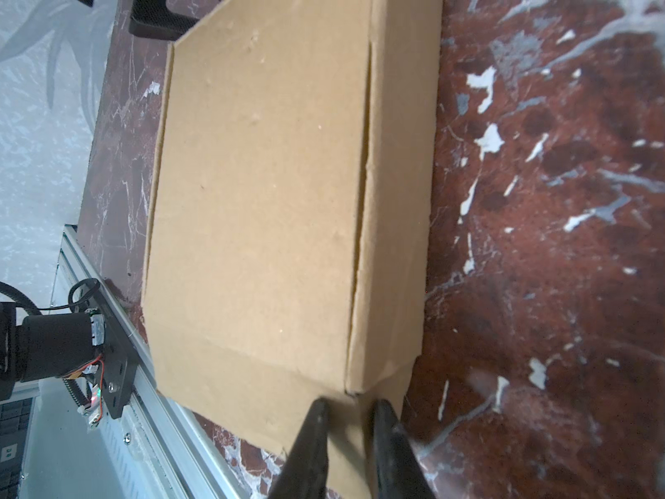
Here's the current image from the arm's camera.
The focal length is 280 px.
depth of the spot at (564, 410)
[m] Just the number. 0.087
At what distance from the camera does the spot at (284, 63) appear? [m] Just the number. 0.109
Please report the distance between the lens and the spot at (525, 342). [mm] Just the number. 95
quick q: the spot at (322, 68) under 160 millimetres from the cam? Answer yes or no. yes
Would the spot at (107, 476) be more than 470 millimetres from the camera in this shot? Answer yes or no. no
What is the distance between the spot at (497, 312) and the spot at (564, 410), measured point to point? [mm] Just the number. 34
